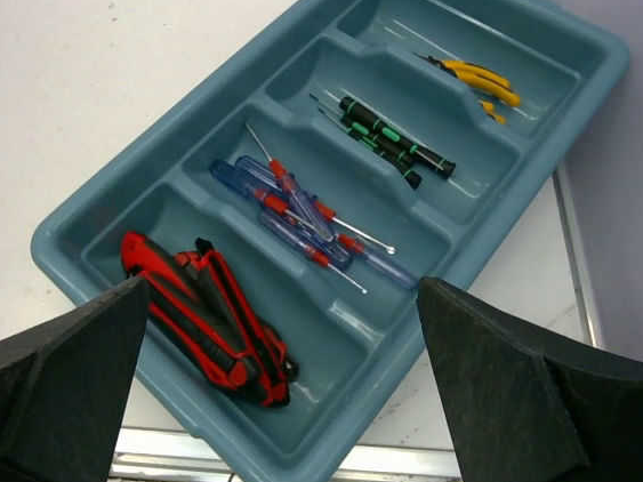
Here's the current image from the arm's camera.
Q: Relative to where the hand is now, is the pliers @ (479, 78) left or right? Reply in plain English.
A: For alignment with the pliers @ (479, 78), the direction of travel is right.
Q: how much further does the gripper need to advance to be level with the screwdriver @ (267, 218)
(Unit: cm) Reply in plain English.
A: Projected onto the approach axis, the distance from the fingertips to the screwdriver @ (267, 218) comes to 20.7 cm.
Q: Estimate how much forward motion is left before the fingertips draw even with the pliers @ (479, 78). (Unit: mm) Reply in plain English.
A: The gripper's remaining advance to be level with the pliers @ (479, 78) is 352 mm.
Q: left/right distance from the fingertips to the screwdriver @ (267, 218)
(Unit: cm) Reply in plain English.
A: To be in line with the screwdriver @ (267, 218), the fingertips should slide 1.5 cm to the left.
